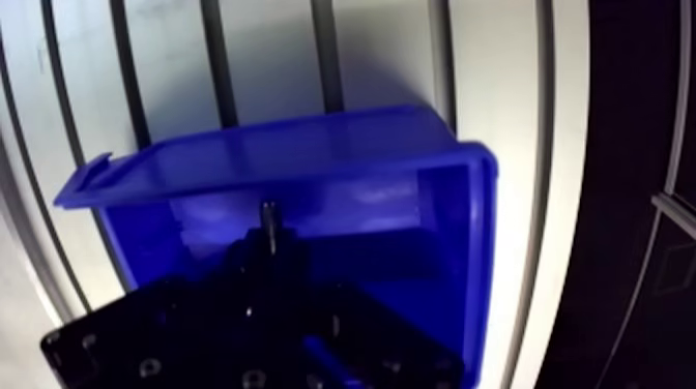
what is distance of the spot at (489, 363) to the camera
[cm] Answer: Roughly 23.9cm.
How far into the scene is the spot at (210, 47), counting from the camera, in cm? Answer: 16.6cm, roughly.
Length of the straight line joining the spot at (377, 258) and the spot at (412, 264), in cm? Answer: About 1.8cm.
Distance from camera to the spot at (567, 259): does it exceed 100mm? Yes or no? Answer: yes
